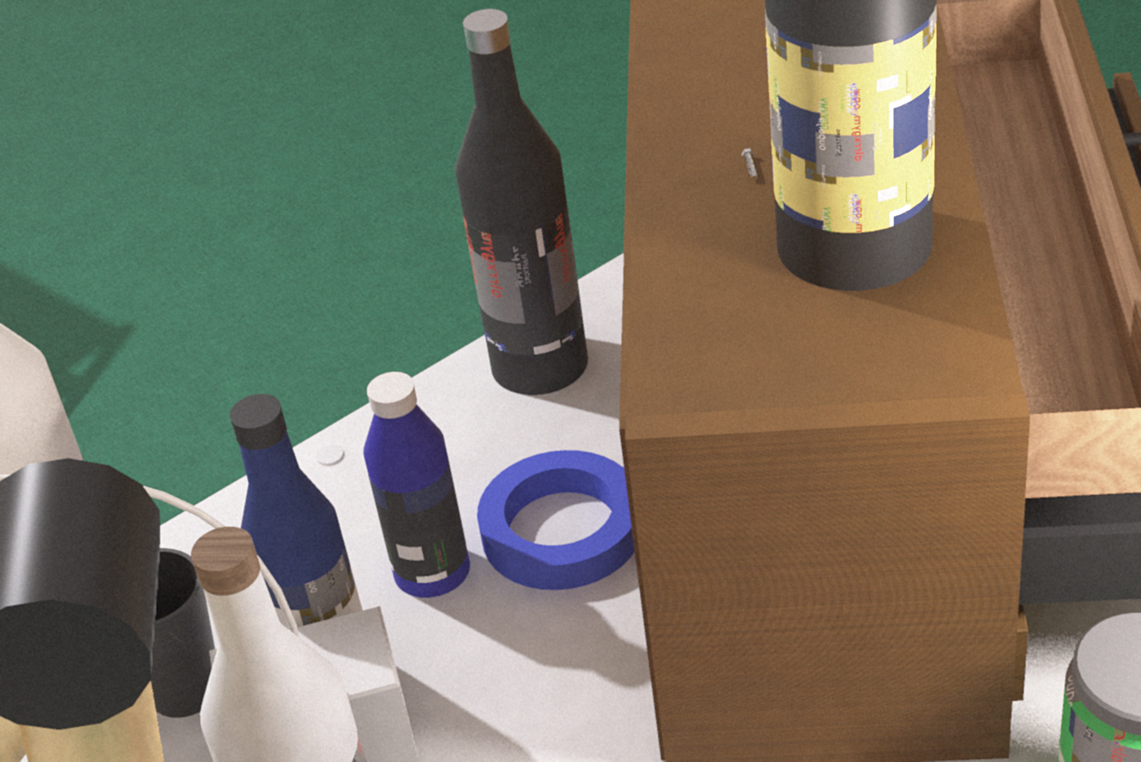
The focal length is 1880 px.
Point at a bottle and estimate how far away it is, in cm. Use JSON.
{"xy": [517, 225], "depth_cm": 132.7}
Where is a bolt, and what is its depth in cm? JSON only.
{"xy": [750, 162], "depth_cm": 114.1}
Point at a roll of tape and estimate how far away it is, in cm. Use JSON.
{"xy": [560, 559], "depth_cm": 126.0}
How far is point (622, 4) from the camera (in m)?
3.478
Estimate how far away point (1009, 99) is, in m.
1.319
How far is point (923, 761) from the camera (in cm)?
113.0
